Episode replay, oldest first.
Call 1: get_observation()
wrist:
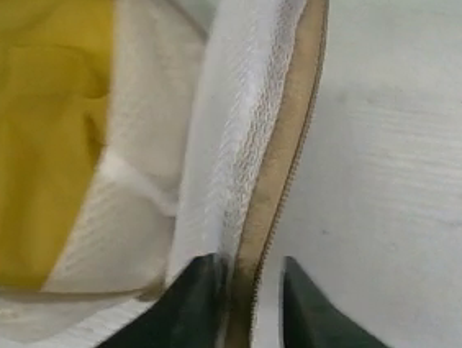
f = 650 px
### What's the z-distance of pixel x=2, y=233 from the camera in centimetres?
25.4 cm

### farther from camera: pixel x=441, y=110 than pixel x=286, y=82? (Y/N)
Y

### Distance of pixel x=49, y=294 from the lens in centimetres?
25.4 cm

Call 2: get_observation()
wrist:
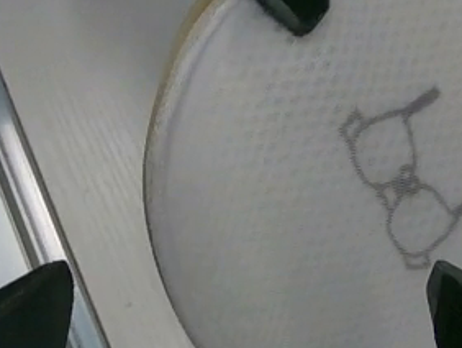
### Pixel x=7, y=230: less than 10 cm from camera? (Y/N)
N

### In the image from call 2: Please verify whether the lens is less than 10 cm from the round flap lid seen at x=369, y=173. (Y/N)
N

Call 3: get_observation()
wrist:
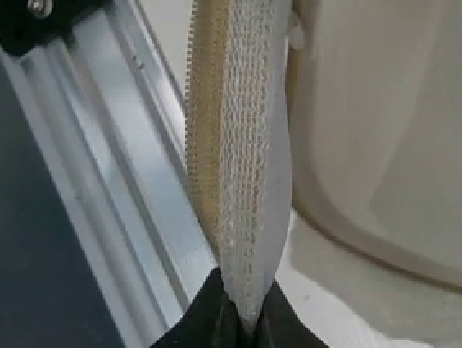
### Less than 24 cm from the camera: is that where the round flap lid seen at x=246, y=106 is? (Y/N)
Y

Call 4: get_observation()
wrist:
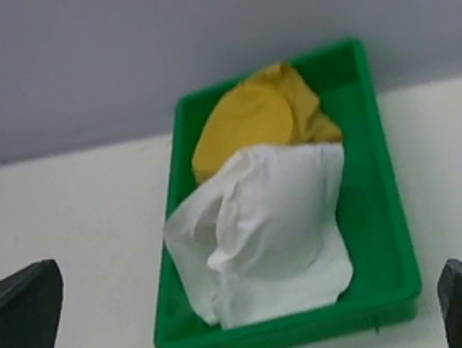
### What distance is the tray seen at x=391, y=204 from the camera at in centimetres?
58.1 cm

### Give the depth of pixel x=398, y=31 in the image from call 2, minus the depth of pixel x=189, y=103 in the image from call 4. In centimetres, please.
-62.9 cm

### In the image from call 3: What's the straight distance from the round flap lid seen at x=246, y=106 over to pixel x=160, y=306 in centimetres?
25.1 cm

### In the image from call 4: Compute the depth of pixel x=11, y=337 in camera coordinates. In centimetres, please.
12.0 cm

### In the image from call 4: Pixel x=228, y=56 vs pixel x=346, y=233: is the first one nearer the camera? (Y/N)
N

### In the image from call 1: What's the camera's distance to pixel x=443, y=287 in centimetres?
29.9 cm

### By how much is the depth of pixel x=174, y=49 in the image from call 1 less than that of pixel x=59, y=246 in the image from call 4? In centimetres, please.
57.1 cm

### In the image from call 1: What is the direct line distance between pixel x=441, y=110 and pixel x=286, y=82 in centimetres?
18.7 cm

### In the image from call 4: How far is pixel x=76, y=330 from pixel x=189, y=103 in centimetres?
30.6 cm

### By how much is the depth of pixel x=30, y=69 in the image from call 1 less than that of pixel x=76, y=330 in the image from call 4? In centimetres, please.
45.8 cm

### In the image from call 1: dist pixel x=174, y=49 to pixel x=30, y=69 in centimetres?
6.0 cm

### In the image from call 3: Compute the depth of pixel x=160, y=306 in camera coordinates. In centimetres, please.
34.2 cm

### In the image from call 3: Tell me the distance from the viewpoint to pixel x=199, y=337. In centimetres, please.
9.6 cm

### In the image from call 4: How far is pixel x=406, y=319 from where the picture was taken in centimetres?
56.7 cm

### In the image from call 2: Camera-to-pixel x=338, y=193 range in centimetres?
19.9 cm

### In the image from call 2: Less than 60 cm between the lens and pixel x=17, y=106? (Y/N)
Y

